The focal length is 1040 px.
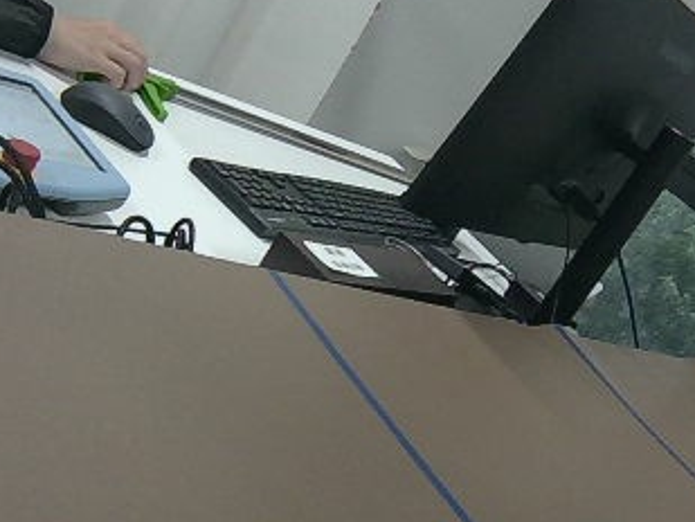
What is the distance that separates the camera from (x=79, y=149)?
1006 mm

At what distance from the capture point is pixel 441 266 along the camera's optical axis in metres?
1.30

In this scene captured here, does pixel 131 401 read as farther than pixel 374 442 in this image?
No

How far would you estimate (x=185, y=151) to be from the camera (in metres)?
1.27

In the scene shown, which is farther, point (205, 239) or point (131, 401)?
point (205, 239)

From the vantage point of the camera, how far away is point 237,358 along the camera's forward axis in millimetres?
653

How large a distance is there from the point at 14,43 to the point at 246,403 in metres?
0.76

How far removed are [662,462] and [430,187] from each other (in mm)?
345

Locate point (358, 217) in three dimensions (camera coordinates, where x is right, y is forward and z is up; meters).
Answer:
(0.015, 1.355, 0.056)

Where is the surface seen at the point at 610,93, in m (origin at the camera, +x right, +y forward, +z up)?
(0.285, 1.131, 0.182)

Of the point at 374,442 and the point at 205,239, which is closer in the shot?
the point at 374,442

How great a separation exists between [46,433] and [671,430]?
2.346ft

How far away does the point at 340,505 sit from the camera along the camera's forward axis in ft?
1.88

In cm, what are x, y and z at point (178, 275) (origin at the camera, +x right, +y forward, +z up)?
(-11.3, 70.6, -1.0)

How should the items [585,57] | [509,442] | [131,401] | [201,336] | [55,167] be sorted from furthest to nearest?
[585,57]
[55,167]
[509,442]
[201,336]
[131,401]

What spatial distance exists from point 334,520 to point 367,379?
0.19 metres

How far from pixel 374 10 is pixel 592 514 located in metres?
1.79

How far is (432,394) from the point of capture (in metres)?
0.77

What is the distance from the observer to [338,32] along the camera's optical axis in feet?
8.00

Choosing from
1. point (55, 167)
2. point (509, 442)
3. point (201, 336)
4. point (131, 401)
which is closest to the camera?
point (131, 401)

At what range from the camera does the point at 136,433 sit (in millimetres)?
527

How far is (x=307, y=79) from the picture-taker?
2.48 metres

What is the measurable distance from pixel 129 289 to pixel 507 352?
1.354ft
